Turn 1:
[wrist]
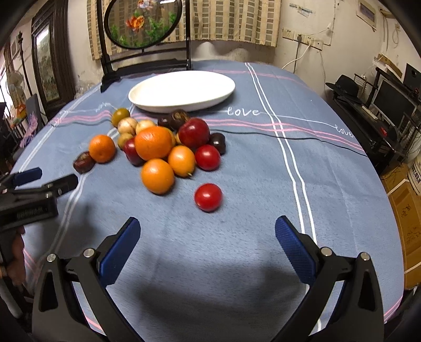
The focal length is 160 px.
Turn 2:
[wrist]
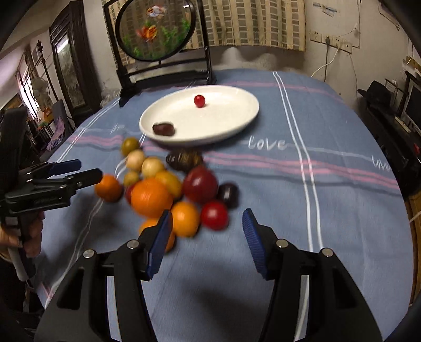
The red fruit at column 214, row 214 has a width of 3.0 cm.
